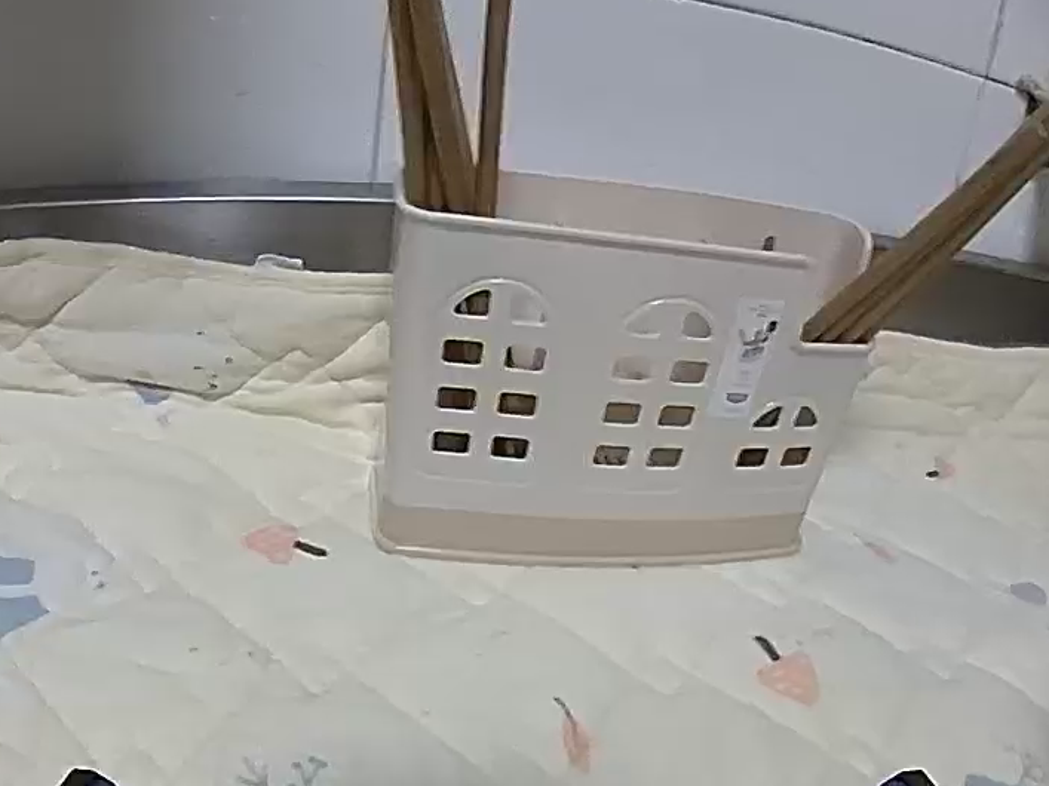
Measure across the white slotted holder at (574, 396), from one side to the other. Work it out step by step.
True size ≈ 14.6 cm
Edges: (609, 563), (641, 187)
Size in the image = √((641 − 609)² + (563 − 187)²) = 377 px
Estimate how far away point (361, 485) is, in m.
0.372
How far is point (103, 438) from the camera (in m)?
0.355
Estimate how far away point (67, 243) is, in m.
0.325
